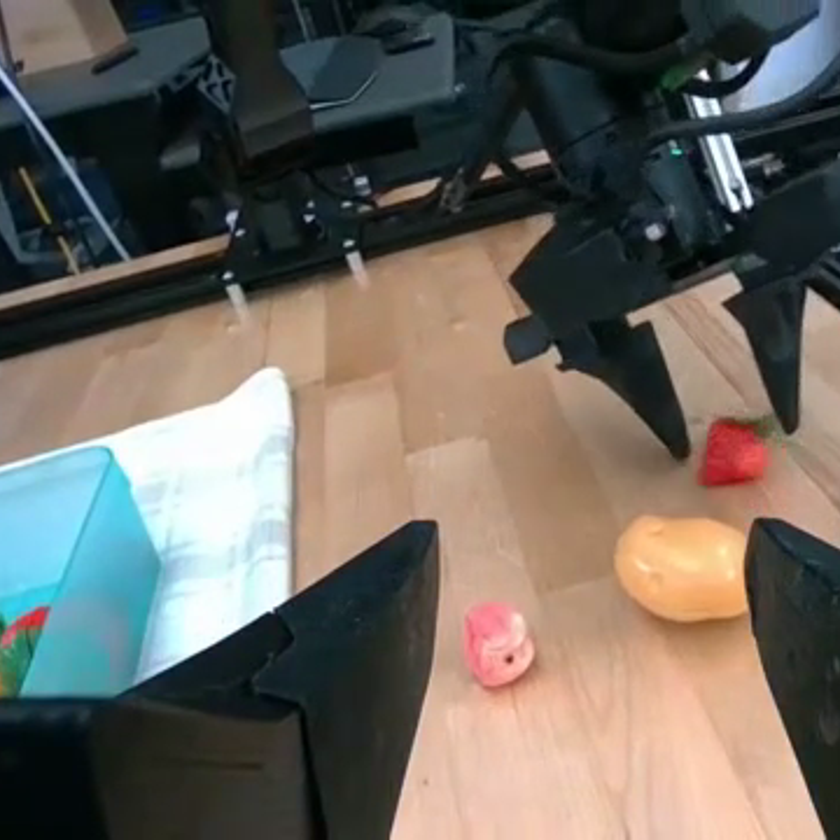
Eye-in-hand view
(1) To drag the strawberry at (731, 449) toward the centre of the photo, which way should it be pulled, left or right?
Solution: left
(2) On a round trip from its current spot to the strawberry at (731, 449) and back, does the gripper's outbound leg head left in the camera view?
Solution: no
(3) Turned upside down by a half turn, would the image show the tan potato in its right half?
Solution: no
